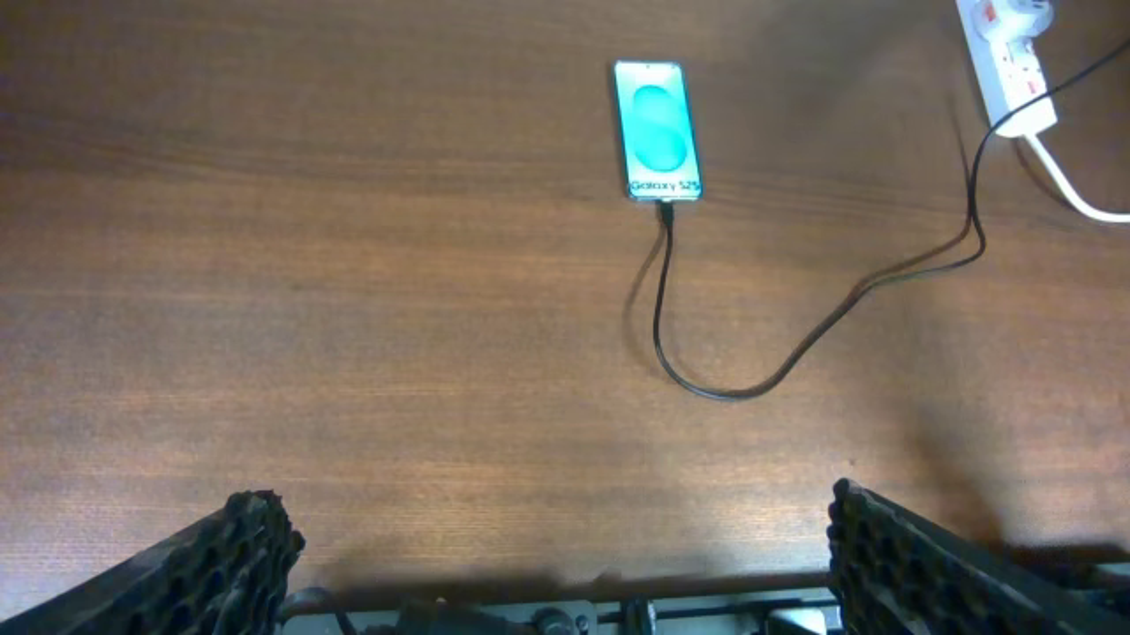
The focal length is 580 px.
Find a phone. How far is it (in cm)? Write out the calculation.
Pixel: (661, 156)
Edges: (622, 134), (691, 126)
Span in the image = sqrt((691 - 622)^2 + (134 - 126)^2) = 69 px
Physical span ≈ 6.8 cm
Depth = focal length * physical span / span in the image = 580 * 6.8 / 69 = 57.2 cm
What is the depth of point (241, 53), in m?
0.49
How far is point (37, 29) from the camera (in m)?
0.46
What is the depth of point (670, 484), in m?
0.45
